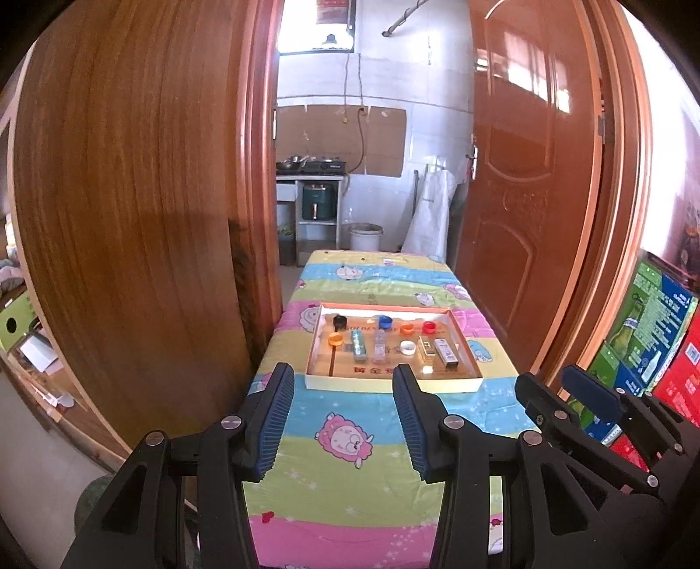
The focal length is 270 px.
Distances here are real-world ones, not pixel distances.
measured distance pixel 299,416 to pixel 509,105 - 1264 millimeters
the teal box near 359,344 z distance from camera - 504 millimeters
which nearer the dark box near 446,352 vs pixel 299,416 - pixel 299,416
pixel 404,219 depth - 2376 millimeters
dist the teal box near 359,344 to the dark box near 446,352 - 169 millimeters
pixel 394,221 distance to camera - 2382 millimeters
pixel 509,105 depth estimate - 732 millimeters
